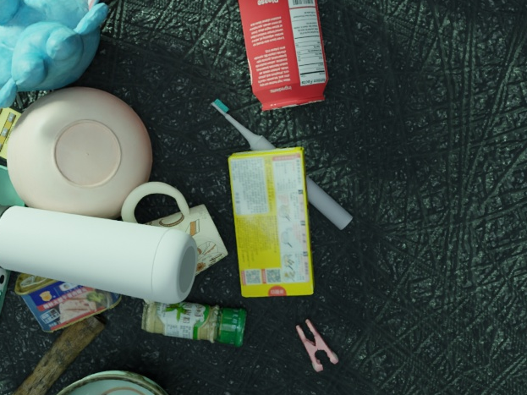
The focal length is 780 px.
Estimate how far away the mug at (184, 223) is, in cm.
79.6
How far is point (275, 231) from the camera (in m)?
0.788
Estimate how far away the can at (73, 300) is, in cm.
82.5
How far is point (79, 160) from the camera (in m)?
0.743
